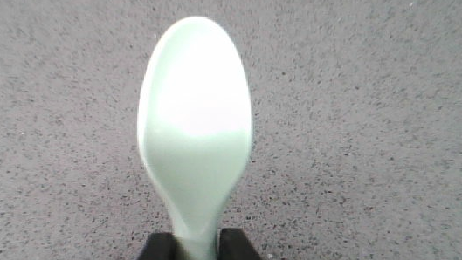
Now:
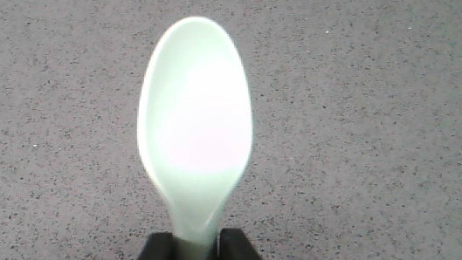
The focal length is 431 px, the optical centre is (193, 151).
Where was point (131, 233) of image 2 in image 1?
[133, 237]
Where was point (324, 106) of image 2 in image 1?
[357, 87]
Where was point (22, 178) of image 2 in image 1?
[8, 172]
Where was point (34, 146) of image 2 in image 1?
[21, 134]
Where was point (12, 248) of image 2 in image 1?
[0, 252]
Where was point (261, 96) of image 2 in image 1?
[283, 74]
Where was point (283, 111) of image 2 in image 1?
[308, 92]
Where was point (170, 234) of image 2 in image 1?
on the gripper
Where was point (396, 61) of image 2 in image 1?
[443, 31]
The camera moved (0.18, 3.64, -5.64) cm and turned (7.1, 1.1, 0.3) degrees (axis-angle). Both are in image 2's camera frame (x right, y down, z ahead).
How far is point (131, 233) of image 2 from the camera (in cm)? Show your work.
Match in image 1: (133, 237)
Lens distortion: small
Corrected for the turn = (133, 237) rotated by (-7.1, -1.1, -0.3) degrees = (123, 295)
Disparity in y = 295 - 233 = 62 px
Pixels from centre = 295 - 151 = 144 px
Depth = (focal length × move down - pixels from centre × move ahead) / disparity = (431 × 3.64 - 144 × (-5.64)) / 62 = (1568.84 - (-812.16)) / 62 = 2381 / 62 = 38.4 cm
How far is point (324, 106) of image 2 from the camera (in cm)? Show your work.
Match in image 1: (357, 87)
Lens distortion: small
Corrected for the turn = (357, 87) rotated by (-7.1, -1.1, -0.3) degrees = (346, 140)
Disparity in y = 140 - 106 = 34 px
Pixels from centre = 140 - 151 = -11 px
Depth = (focal length × move down - pixels from centre × move ahead) / disparity = (431 × 3.64 - (-11) × (-5.64)) / 34 = (1568.84 - 62.04) / 34 = 1506.8 / 34 = 44.3 cm
